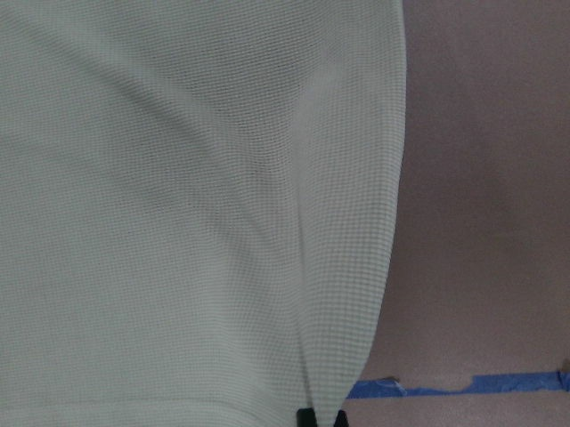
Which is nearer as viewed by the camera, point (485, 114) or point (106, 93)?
point (485, 114)

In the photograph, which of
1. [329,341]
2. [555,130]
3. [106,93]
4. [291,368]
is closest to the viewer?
[329,341]

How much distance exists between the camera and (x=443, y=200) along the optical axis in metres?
0.221

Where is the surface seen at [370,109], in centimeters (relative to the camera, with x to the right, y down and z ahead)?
(3.9, -4.8, 19.2)

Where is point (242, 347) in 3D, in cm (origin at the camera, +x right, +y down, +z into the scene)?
(-2.2, 7.0, 21.3)

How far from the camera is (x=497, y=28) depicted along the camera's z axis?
21.7 cm

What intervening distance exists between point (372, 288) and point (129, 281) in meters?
0.146

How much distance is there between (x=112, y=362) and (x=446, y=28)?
26.5 cm

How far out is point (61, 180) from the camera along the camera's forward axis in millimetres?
243

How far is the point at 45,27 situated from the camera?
0.243 m

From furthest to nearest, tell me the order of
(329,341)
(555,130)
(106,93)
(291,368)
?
1. (106,93)
2. (555,130)
3. (291,368)
4. (329,341)

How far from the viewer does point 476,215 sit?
0.718 feet

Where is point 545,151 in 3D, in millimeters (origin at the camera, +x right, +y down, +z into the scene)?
(135, -32, 214)

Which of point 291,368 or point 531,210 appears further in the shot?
point 531,210

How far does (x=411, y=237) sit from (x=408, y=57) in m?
0.097

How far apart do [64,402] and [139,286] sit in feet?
0.278

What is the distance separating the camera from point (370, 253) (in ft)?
0.546

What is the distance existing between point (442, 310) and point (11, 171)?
263 mm

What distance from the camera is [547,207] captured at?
21.5 centimetres

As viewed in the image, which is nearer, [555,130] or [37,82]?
[555,130]

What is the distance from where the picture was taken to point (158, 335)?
0.236 meters

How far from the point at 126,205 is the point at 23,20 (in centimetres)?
12.9

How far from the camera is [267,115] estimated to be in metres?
0.227
